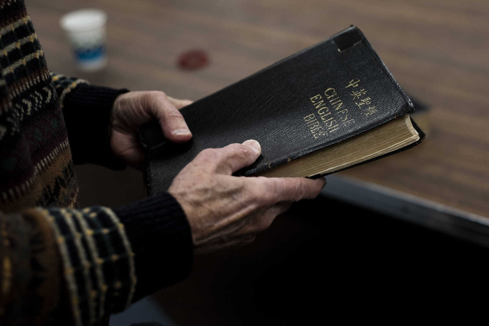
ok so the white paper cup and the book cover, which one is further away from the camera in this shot white paper cup
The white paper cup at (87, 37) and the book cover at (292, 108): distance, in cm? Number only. 46.6
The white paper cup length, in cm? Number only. 8.5
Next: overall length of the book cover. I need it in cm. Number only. 21.1
